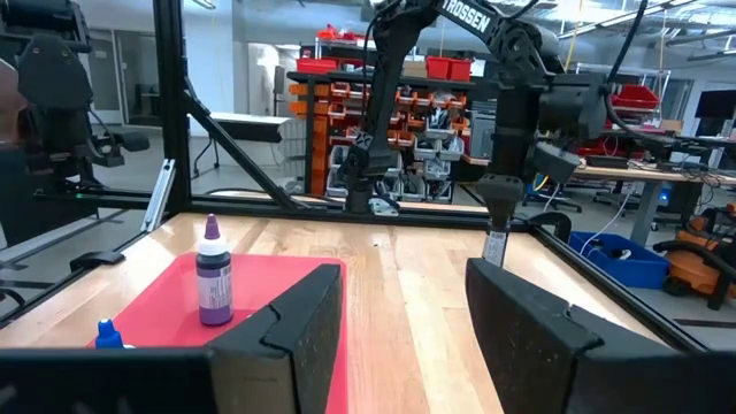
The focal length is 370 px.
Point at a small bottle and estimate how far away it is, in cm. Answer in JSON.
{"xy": [213, 258], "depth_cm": 37.9}
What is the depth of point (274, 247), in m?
0.617
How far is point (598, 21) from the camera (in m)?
4.099
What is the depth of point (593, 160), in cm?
234.6
